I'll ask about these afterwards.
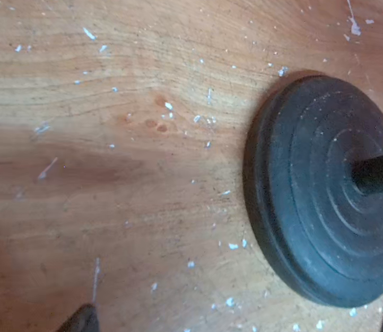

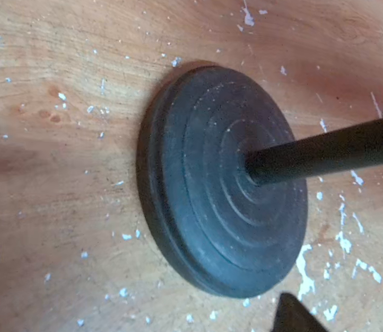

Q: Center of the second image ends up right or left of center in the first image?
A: right
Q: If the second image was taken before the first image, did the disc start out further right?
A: no
